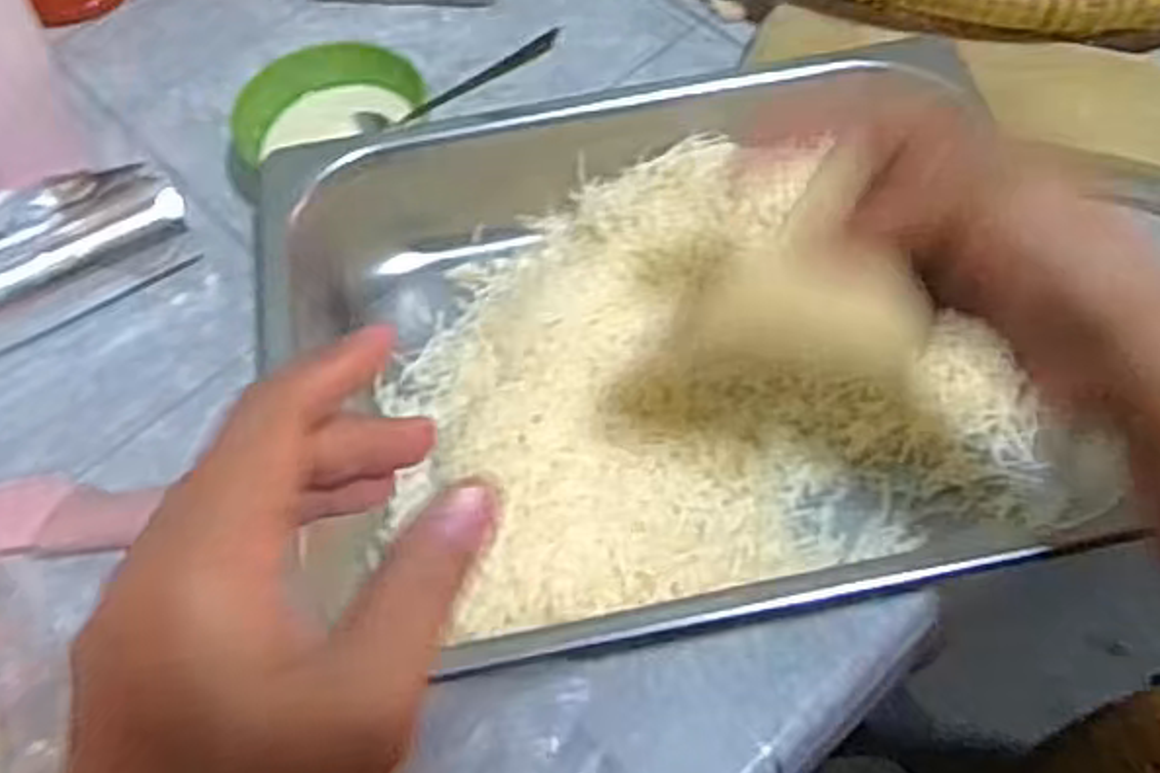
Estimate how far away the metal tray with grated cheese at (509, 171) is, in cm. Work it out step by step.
Edges: (254, 250), (978, 103)
Physical size ≈ 30.7 cm
Size in pixels = sqrt((978 - 254)^2 + (250 - 103)^2) = 739 px
Focal length ≈ 1180 px
Distance from the camera = focal length * physical size / size in pixels = 1180 * 30.7 / 739 = 49.0 cm
